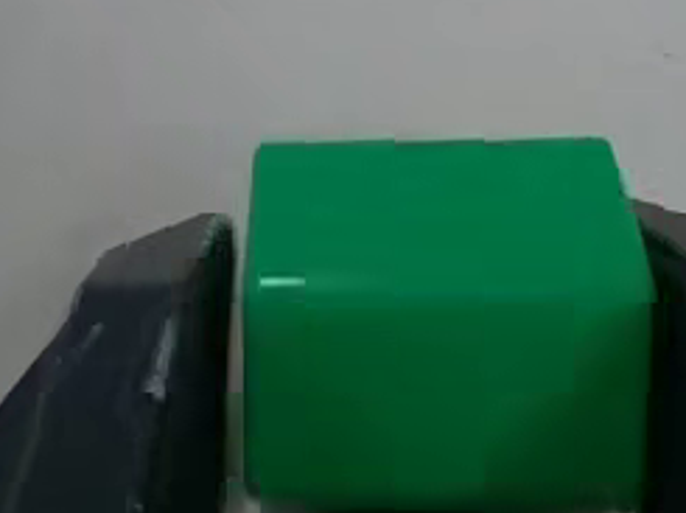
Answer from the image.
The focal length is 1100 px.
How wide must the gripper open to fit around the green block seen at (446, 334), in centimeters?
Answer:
2.9 centimeters
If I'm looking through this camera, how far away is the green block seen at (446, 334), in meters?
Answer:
0.079 meters
